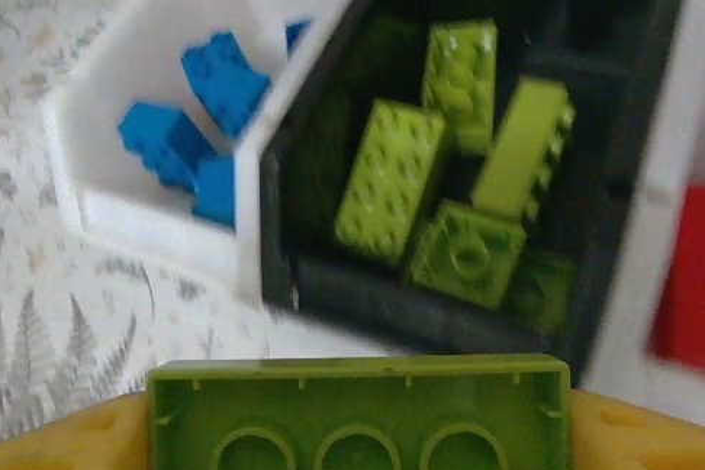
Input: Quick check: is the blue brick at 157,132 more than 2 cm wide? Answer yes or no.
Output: yes
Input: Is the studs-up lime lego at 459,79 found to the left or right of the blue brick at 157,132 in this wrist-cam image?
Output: right
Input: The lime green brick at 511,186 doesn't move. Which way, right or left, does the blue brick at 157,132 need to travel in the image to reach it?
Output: right
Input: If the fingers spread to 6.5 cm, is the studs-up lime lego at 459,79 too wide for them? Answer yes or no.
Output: no
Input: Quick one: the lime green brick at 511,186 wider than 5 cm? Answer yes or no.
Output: no
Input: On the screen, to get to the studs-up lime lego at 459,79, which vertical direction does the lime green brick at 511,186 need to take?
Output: up
